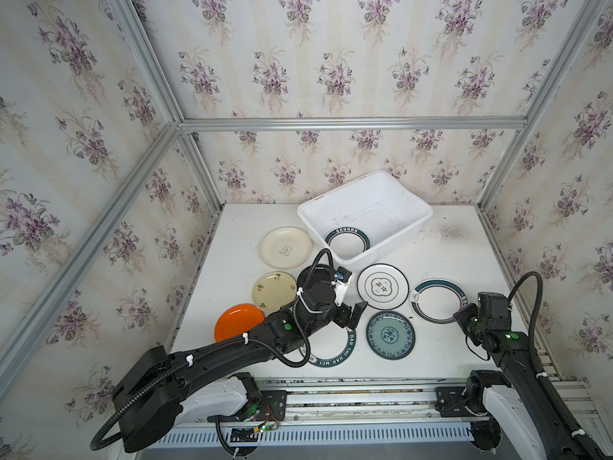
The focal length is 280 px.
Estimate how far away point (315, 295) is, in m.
0.587
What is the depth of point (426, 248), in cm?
111.6
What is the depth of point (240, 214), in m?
1.214
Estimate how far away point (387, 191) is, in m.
1.123
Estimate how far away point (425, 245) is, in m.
1.120
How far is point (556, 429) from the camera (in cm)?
44.2
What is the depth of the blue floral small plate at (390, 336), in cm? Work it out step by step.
Edges: (373, 353), (408, 318)
Physical span ≈ 15.3 cm
Apparent span = √((408 − 373)² + (353 − 318)²) = 49 px
Distance = focal length × physical span ÷ apparent span = 280 × 15.3 ÷ 49 = 87.4 cm
